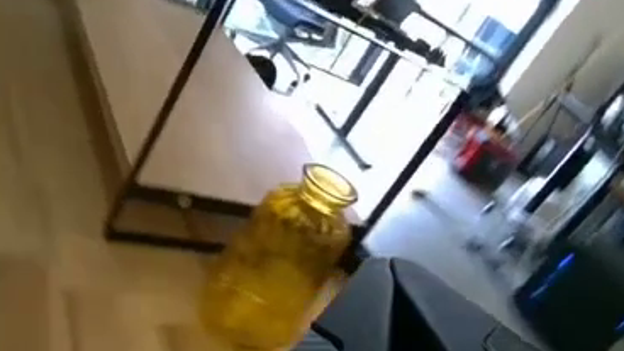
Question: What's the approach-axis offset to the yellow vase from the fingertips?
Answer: 17.8 centimeters forward.

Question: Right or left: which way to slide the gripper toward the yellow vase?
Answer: The yellow vase? left.

